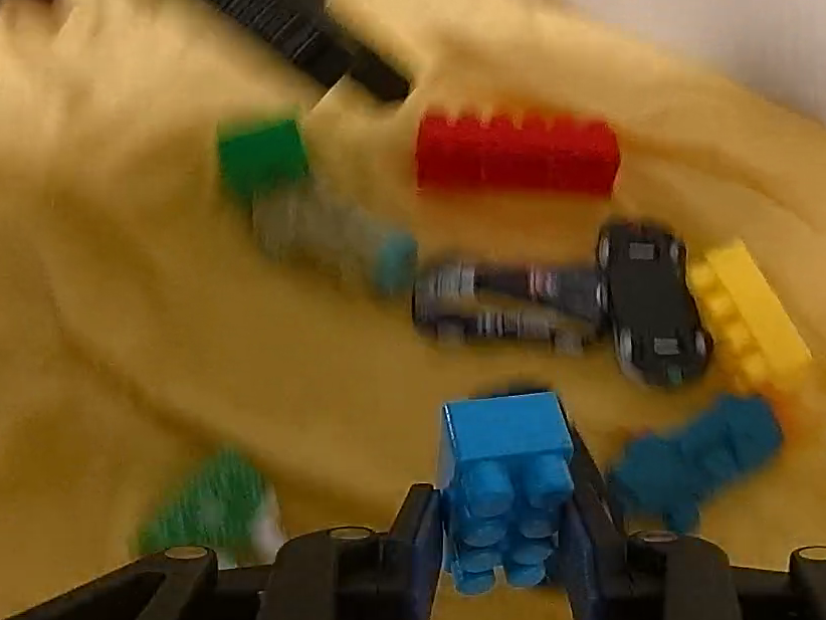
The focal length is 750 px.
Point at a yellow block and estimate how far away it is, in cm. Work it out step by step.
Pixel: (749, 313)
Edge pixels: (705, 255), (791, 408)
Size in pixels = sqrt((791 - 705)**2 + (408 - 255)**2) = 176 px
Physical size ~ 6.0 cm
Distance = focal length * physical size / size in pixels = 750 * 6.0 / 176 = 25.6 cm
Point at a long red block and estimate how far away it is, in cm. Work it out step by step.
Pixel: (515, 152)
Edge pixels: (414, 149), (621, 156)
Size in pixels = sqrt((621 - 414)**2 + (156 - 149)**2) = 207 px
Physical size ~ 7.5 cm
Distance = focal length * physical size / size in pixels = 750 * 7.5 / 207 = 27.2 cm
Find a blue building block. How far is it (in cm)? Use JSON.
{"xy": [506, 491], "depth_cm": 13.1}
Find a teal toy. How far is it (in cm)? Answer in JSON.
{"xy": [694, 458], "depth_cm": 21.7}
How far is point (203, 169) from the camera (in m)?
0.271
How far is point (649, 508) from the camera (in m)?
0.211
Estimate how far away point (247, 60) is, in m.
0.310
